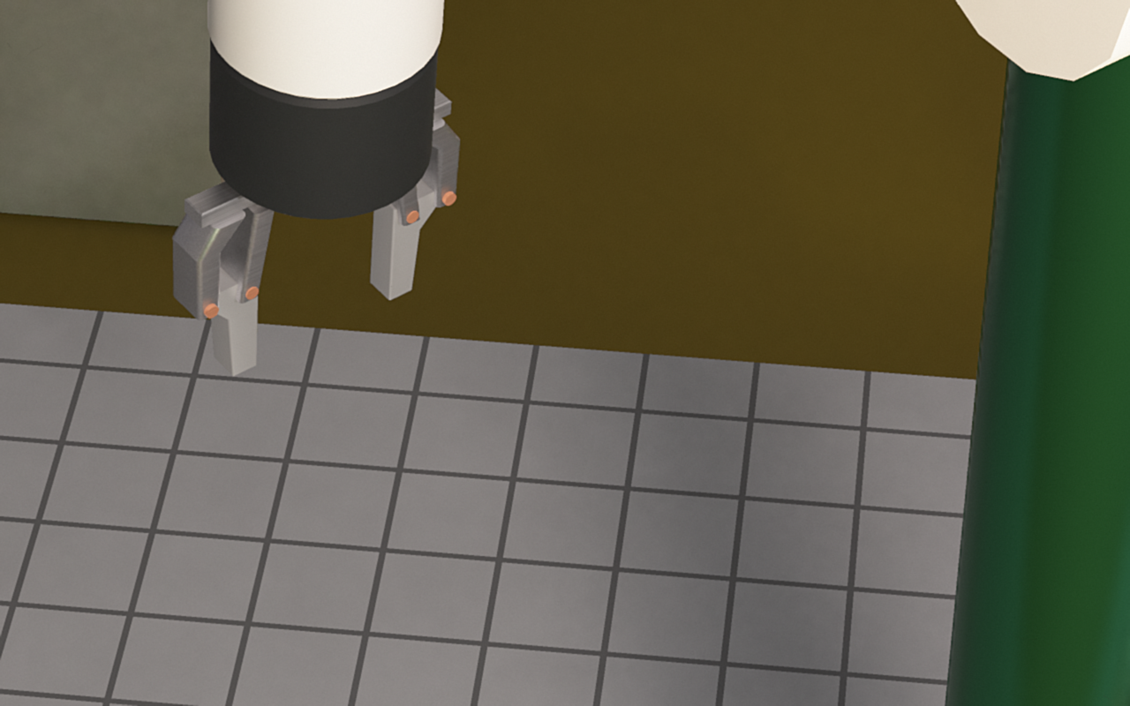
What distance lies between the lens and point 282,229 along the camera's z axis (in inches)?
102.09

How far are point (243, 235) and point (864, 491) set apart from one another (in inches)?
13.66

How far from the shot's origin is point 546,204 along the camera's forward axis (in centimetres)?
261.4

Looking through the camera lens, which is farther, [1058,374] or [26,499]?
[26,499]

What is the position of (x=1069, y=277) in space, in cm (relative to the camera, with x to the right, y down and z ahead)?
(11.0, -1.6, 86.6)

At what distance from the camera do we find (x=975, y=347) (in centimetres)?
251.2

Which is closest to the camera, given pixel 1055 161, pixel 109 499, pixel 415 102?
pixel 1055 161

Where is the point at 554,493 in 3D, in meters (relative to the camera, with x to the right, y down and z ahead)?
(-0.004, 0.052, 1.482)

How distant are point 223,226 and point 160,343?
34.0 centimetres

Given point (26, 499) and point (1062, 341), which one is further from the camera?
point (26, 499)

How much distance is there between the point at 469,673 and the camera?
4.638ft

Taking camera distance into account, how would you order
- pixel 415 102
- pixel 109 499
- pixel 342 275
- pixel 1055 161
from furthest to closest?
pixel 342 275 > pixel 109 499 > pixel 415 102 > pixel 1055 161

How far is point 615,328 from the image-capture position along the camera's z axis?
2523 millimetres

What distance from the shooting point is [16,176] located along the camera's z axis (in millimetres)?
2576

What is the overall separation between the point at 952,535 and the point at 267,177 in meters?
0.376

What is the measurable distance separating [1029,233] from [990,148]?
1.806 meters

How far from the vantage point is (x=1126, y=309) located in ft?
2.850

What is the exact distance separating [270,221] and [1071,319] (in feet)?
1.320

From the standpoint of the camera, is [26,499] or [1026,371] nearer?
[1026,371]

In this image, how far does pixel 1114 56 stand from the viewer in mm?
799

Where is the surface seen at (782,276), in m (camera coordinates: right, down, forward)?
(0.140, -0.049, 2.562)

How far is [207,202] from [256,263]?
0.030m

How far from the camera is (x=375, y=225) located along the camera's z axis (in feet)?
4.190
